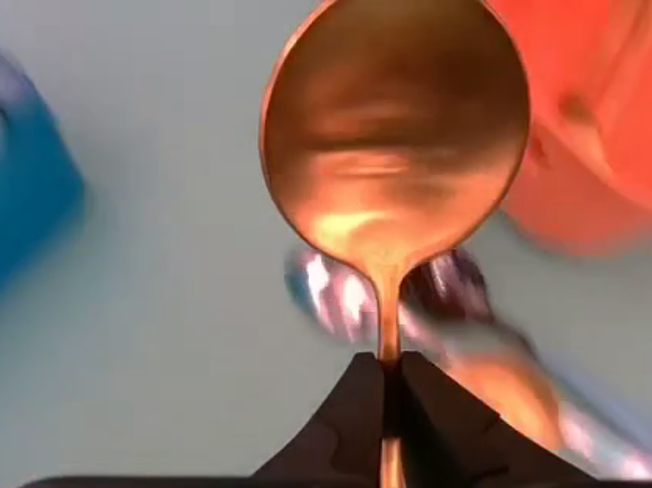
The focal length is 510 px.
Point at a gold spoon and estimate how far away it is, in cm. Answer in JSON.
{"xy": [393, 114], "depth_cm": 10.7}
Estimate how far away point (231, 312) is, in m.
0.231
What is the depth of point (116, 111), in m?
0.253
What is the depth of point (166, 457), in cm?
21.1
